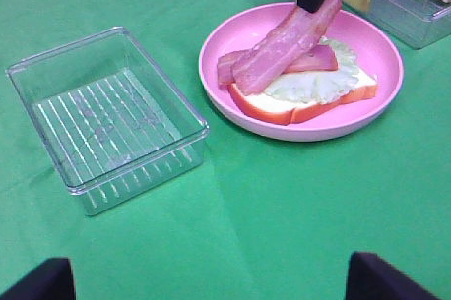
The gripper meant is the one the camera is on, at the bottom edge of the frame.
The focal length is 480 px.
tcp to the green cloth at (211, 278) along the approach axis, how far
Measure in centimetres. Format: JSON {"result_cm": 23}
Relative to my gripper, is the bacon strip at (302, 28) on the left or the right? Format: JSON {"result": "right"}
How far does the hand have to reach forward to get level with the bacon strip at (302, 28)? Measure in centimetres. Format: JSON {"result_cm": 41}
